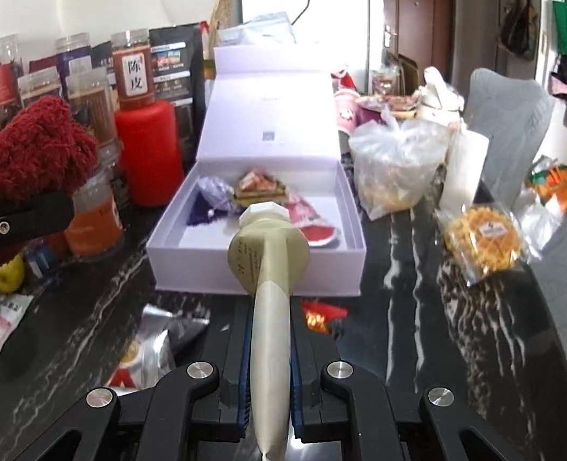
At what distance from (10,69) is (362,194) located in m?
0.55

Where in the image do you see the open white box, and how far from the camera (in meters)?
(204, 269), 0.328 meters

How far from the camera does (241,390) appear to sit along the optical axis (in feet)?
0.24

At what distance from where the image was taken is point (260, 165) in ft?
1.63

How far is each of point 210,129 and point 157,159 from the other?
11.2cm

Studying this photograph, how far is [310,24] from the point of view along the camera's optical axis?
0.99 m

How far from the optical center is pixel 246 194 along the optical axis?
1.415ft

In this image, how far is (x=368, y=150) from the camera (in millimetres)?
443

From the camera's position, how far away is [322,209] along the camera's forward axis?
0.48 metres

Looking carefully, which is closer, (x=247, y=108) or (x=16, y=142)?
(x=16, y=142)

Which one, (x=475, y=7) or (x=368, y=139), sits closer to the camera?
(x=368, y=139)

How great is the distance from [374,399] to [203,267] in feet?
0.91

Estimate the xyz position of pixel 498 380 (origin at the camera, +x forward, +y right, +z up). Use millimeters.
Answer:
(238, 202, -142)

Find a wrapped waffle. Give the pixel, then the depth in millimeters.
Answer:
[485,237], 336 millimeters

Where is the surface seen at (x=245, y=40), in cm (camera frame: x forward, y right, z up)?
(68.0, -8.6, 44.4)

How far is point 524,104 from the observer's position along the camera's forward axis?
1.986ft

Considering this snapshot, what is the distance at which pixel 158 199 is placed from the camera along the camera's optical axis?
483 mm

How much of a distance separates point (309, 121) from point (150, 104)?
25.5 cm

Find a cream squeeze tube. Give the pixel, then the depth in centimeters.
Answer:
(270, 324), 8.0 centimeters

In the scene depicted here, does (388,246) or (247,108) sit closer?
(388,246)
